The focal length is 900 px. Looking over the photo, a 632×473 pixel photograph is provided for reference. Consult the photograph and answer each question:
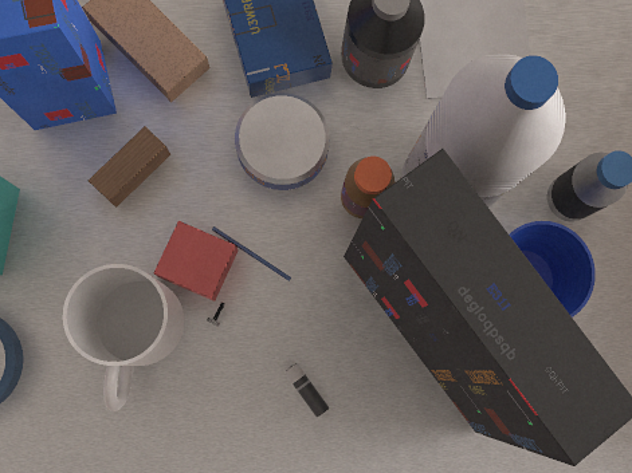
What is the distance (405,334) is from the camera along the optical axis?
0.80 metres

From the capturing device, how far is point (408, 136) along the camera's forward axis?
856mm

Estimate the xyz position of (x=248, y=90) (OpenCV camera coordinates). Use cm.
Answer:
(-6.2, -13.6, 85.1)

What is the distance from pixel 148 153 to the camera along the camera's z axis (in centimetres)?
81.1

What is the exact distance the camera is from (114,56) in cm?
85.8

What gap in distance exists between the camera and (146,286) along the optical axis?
825 millimetres

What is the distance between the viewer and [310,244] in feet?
2.75

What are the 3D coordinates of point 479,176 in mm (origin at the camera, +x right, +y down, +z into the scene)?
(115, -43, 630)

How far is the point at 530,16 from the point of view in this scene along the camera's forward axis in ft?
2.88

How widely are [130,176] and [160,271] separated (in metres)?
0.09

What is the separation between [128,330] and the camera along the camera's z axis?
818mm

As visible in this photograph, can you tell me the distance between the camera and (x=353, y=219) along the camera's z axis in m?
0.84

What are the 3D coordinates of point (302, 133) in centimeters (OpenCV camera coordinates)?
(-1.2, -9.3, 81.7)

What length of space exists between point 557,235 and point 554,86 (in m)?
0.27

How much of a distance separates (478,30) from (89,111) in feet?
1.22

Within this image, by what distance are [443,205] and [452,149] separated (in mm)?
83
